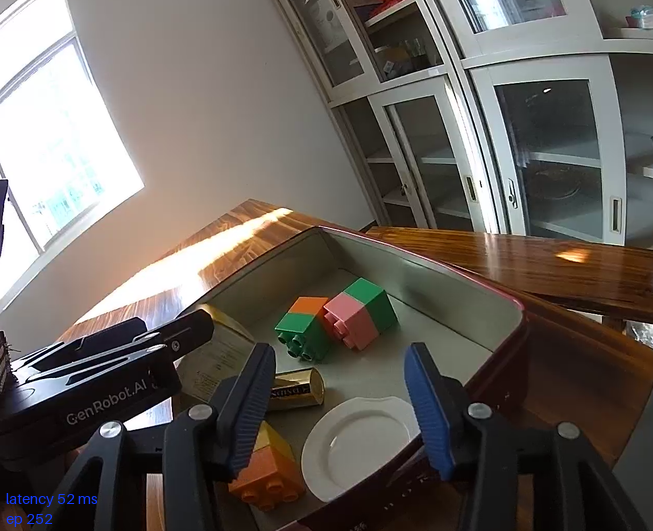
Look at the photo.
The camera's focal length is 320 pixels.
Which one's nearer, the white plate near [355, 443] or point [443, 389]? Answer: point [443, 389]
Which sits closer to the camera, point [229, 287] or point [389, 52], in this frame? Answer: point [229, 287]
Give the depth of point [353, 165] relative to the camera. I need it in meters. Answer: ~1.596m
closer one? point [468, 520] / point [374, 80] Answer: point [468, 520]
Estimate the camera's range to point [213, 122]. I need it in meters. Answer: ~1.265m
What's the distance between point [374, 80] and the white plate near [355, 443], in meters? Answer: ~1.231m
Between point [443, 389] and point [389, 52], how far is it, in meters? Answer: ~1.299m
